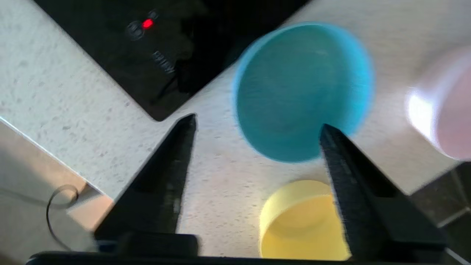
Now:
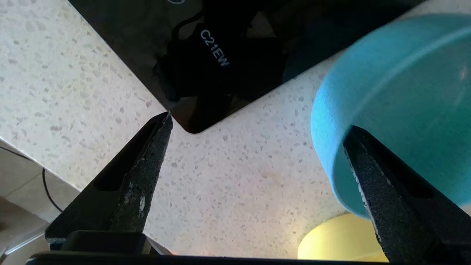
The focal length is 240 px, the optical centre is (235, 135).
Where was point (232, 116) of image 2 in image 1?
[184, 108]
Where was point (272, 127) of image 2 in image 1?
[214, 114]
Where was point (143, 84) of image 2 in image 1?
[122, 90]
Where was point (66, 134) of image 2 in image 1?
[73, 131]
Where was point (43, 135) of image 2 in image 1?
[58, 134]
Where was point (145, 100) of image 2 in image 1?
[125, 101]
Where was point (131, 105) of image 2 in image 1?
[116, 106]
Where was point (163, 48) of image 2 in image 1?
[132, 65]
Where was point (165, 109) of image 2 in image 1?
[140, 107]
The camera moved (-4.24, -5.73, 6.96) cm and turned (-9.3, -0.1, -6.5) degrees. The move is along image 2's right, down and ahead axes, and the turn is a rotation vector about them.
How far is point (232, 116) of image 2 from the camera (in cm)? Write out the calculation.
Same point in image 1: (184, 108)
Lens distortion: small
With the camera's turn undone = (184, 108) rotated by (9.3, 0.1, 6.5) degrees = (188, 62)
Shift in y = 62 - 116 = -54 px
Pixels from centre = 62 - 135 = -73 px
Depth = (focal length * move down - pixels from centre * move ahead) / shift = (240 * (-5.73) - (-73) * 6.96) / (-54) = (-1375.2 - (-508.08)) / (-54) = -867.12 / (-54) = 16.1 cm
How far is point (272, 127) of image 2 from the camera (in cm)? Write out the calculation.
Same point in image 1: (214, 114)
Lens distortion: small
With the camera's turn undone = (214, 114) rotated by (9.3, 0.1, 6.5) degrees = (219, 72)
Shift in y = 72 - 127 = -55 px
Pixels from centre = 72 - 135 = -63 px
Depth = (focal length * move down - pixels from centre * move ahead) / shift = (240 * (-5.73) - (-63) * 6.96) / (-55) = (-1375.2 - (-438.48)) / (-55) = -936.72 / (-55) = 17.0 cm
